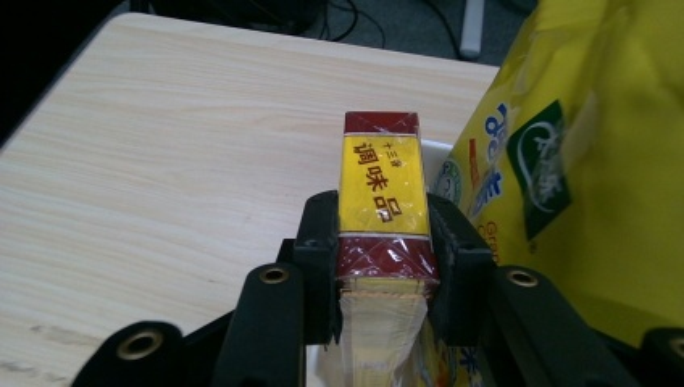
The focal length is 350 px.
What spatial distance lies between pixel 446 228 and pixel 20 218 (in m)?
0.334

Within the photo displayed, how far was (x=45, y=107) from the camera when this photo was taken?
1.062 feet

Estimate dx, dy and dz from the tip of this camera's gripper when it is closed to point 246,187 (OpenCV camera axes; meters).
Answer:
(-0.086, -0.011, 0.170)

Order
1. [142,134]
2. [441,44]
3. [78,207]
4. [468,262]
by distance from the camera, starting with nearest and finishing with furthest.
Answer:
1. [468,262]
2. [78,207]
3. [142,134]
4. [441,44]

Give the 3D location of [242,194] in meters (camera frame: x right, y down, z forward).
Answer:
(-0.079, 0.001, 0.279)

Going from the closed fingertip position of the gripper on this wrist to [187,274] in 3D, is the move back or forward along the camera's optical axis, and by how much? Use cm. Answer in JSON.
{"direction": "forward", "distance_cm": 13.8}

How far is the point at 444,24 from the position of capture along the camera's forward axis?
4.308ft

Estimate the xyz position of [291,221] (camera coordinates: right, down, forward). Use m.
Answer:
(-0.038, 0.022, 0.267)

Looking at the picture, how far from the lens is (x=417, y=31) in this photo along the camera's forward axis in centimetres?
130.4

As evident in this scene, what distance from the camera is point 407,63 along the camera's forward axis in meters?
0.343

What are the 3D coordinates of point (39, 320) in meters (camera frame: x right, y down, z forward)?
(-0.206, 0.086, 0.237)

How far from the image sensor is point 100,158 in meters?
0.297

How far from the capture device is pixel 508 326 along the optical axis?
2.46 inches

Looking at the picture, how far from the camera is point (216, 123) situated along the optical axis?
312 millimetres

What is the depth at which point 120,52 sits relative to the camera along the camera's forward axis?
0.356m

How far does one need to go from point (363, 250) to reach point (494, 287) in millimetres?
31

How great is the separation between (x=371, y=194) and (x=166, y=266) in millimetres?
212

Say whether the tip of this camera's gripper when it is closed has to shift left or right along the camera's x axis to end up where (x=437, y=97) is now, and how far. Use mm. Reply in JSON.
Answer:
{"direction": "right", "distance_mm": 80}

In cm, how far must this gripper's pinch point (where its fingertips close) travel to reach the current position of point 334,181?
17.2

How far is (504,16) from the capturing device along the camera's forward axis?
132.1 cm

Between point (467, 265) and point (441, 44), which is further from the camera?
point (441, 44)

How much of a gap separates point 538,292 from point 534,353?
0.054 feet

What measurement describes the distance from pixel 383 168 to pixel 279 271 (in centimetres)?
5.0

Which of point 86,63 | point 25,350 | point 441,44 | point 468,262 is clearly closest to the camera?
point 468,262

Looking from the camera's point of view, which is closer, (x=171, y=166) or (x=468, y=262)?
(x=468, y=262)

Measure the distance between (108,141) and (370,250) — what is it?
0.309 meters

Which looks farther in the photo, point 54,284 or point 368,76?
point 368,76
